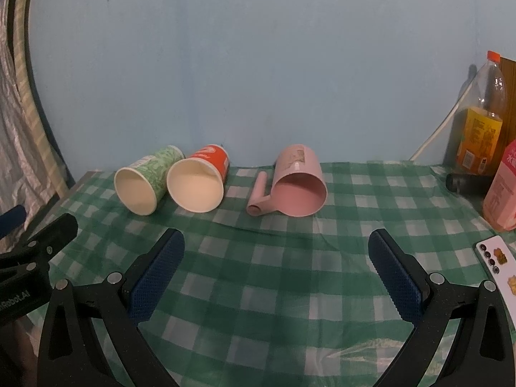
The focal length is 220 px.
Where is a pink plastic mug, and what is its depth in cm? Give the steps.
Pixel: (299, 191)
Edges: (286, 215), (288, 146)
Size in pixels = sqrt((288 - 286)^2 + (215 - 146)^2) = 69 px
Actual size: about 10.4 cm
Distance from the camera = focal length * actual size / size in pixels = 220 * 10.4 / 69 = 33.2 cm
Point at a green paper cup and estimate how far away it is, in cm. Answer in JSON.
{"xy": [132, 187], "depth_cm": 31.2}
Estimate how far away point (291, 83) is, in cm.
34.2
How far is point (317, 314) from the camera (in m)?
0.18
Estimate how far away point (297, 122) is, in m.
0.38
